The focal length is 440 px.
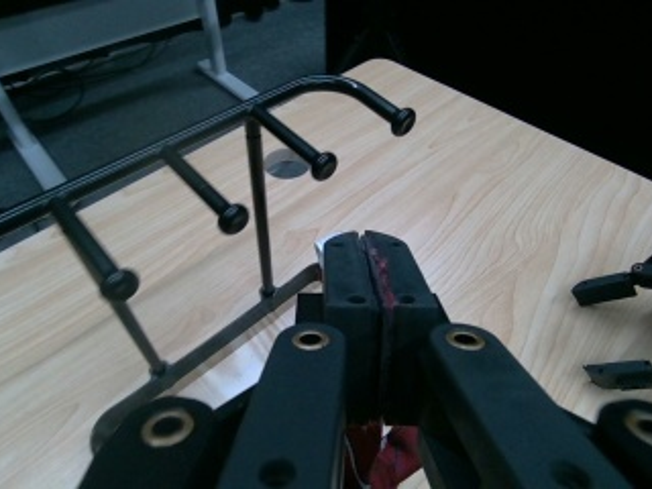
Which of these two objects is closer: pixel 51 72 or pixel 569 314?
pixel 569 314

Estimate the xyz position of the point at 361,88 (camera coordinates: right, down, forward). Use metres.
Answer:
(0.017, -0.072, 0.206)

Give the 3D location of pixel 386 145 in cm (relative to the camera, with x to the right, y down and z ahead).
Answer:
(6.6, -10.8, 48.7)

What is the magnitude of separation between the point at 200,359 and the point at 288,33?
2.07 meters

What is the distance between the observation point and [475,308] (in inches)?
13.92

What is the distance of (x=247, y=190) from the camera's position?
1.433 feet

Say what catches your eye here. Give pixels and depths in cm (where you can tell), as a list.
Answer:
- small white tag [318, 247]
- red cloth [379, 280]: 9.3 cm

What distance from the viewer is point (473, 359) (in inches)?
2.68

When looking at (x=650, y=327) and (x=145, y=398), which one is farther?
(x=650, y=327)

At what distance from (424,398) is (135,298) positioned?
323mm

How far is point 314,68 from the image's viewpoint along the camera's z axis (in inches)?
73.87

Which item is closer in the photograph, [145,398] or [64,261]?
[145,398]

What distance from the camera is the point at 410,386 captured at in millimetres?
84

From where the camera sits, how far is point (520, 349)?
1.087ft

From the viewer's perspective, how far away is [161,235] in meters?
0.40

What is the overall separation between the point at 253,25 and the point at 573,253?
211.3 centimetres

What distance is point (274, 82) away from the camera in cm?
179.5
